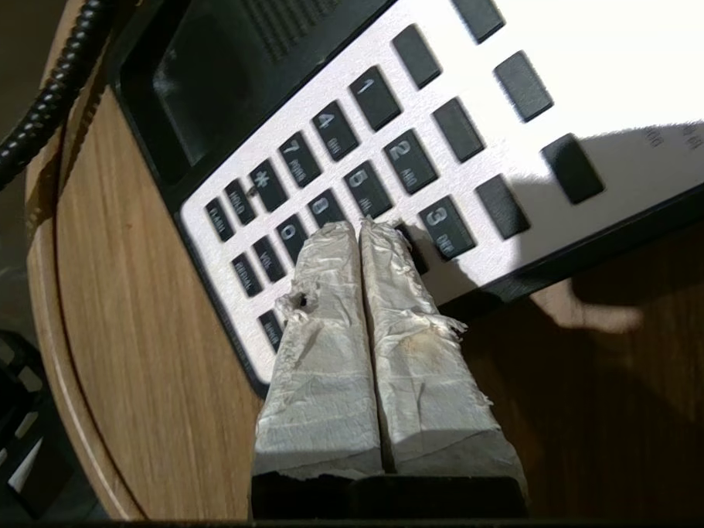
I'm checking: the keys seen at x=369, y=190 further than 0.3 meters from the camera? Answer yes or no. no
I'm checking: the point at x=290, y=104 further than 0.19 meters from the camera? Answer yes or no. no
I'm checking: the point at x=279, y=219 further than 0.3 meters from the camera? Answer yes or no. no
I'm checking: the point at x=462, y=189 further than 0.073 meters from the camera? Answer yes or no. yes
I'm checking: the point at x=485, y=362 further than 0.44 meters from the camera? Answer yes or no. no
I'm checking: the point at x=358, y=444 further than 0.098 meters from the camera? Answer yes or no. no
